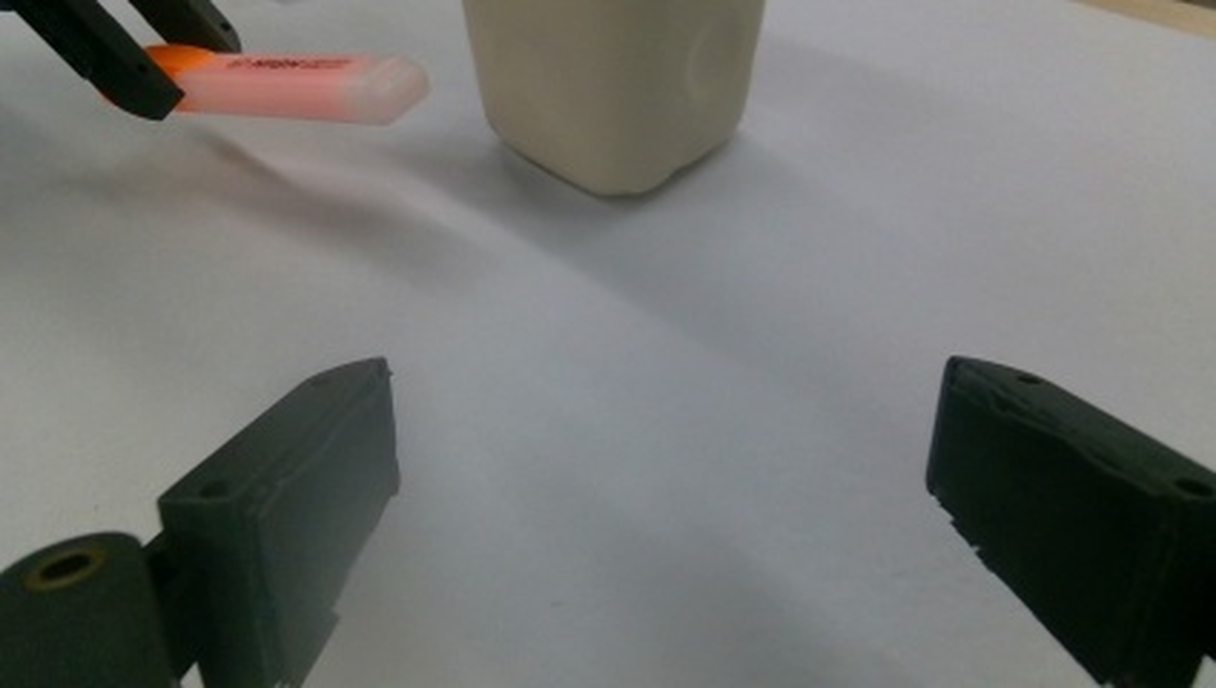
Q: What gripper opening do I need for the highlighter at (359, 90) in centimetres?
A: The highlighter at (359, 90): about 1.9 centimeters.
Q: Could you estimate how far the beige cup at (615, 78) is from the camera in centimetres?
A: Looks like 17.9 centimeters.
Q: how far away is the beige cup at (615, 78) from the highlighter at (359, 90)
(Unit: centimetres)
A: Around 7.3 centimeters, point to point.
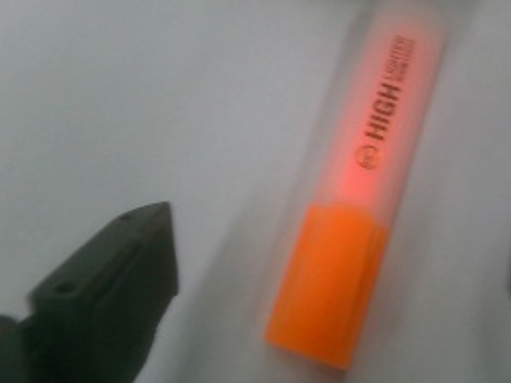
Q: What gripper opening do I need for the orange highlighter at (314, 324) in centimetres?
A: The orange highlighter at (314, 324): about 2.4 centimeters.
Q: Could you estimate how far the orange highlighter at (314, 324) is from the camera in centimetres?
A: Looks like 11.4 centimeters.
